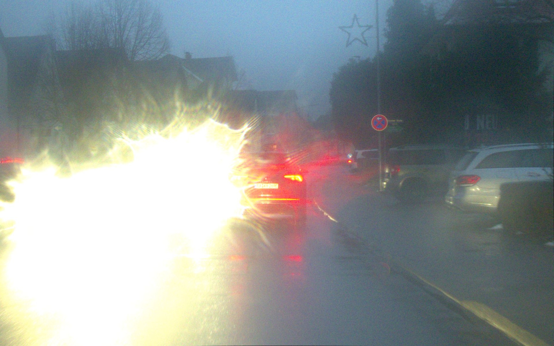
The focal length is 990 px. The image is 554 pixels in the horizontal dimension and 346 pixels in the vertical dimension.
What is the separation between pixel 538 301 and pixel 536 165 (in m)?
6.80

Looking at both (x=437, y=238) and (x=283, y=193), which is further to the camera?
(x=283, y=193)

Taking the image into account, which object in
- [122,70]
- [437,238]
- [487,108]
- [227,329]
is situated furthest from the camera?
[122,70]

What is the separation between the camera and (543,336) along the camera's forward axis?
7.77 meters

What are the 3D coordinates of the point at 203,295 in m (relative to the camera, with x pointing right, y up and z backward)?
(-0.78, -1.36, -10.70)

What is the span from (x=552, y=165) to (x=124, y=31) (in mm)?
35483

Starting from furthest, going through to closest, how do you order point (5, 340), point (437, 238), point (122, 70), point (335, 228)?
point (122, 70), point (335, 228), point (437, 238), point (5, 340)

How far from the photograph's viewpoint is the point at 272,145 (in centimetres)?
2096

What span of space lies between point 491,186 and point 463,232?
99cm

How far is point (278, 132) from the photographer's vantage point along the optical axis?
21.0m

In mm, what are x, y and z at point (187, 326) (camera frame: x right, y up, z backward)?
(-772, -1376, -8725)

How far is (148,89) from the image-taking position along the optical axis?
47.9 metres

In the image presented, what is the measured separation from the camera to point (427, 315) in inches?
369

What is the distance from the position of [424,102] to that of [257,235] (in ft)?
60.1

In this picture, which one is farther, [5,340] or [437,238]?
[437,238]

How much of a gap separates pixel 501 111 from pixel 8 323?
27.9 m

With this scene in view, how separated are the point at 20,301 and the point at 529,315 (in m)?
5.26

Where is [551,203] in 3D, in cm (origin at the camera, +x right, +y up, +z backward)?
(433, -52, -1551)

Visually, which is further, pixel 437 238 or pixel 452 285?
pixel 437 238

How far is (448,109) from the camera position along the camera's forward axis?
1458 inches

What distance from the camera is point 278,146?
20.9m

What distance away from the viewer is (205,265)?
45.7 ft

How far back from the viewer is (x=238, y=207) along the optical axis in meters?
21.0
